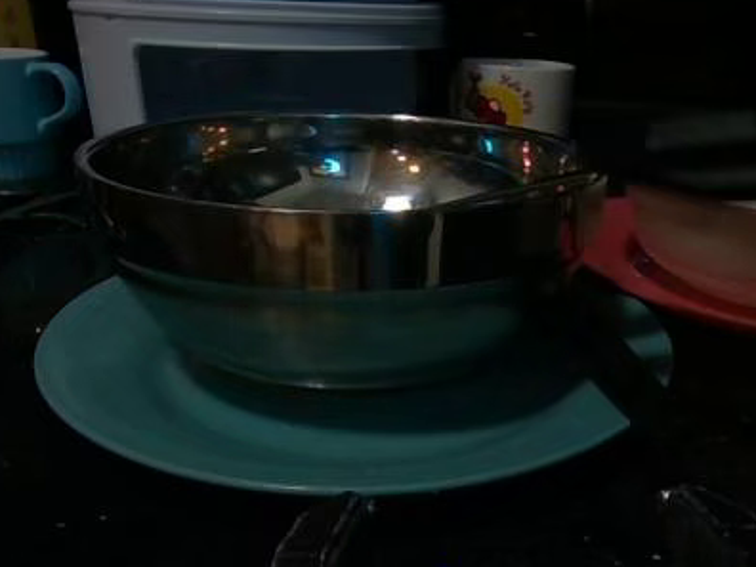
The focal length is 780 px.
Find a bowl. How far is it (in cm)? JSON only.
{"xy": [302, 251], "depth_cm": 19.9}
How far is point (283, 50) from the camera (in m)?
0.43
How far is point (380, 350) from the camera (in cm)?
22.2
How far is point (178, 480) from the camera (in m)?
0.22
